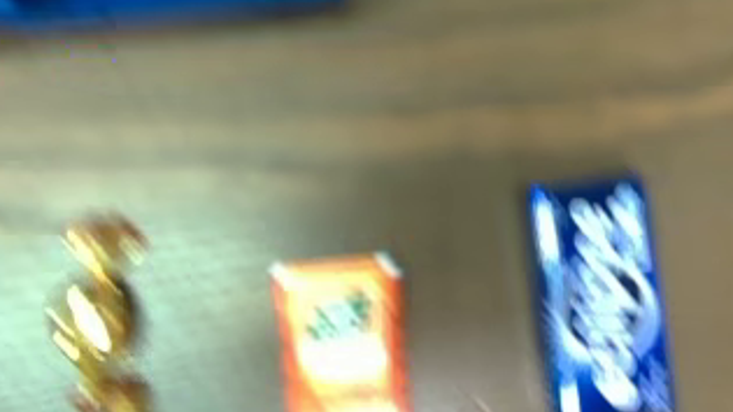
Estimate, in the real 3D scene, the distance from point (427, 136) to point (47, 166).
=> ~4.9 inches.
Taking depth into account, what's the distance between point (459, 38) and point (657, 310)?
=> ~4.4 inches.
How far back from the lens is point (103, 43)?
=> ~9.9 inches.
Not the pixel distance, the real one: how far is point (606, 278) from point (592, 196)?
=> ~1.0 inches.
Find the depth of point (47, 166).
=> ~9.7 inches.
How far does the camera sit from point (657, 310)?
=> ~9.2 inches.
